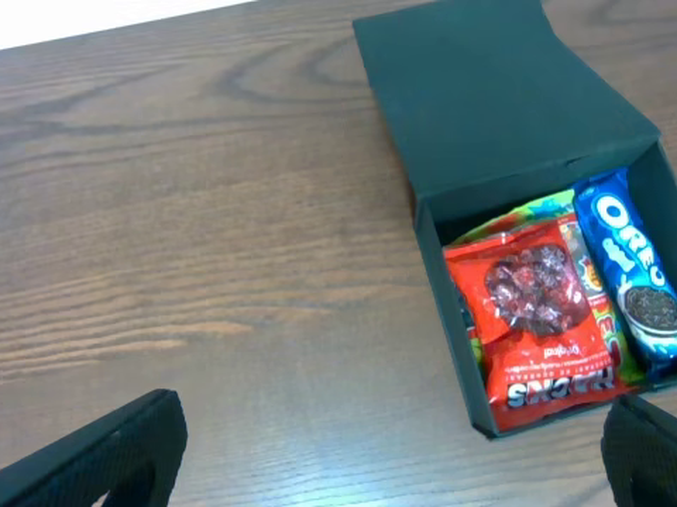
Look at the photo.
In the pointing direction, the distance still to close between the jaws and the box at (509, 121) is 33.0 centimetres.
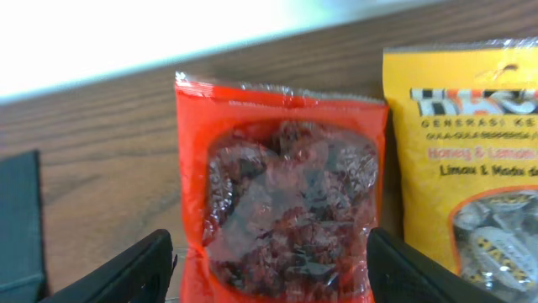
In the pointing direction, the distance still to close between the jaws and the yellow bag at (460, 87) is 6.6 centimetres.
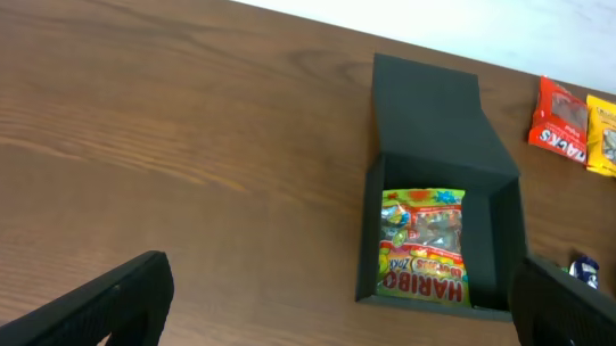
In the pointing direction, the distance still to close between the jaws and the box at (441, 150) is 38.3 centimetres.
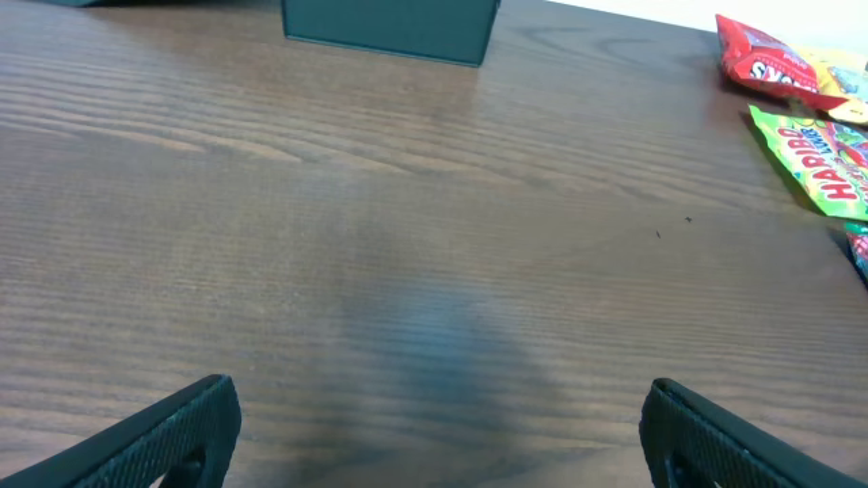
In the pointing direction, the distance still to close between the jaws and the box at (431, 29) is 36.3 centimetres.
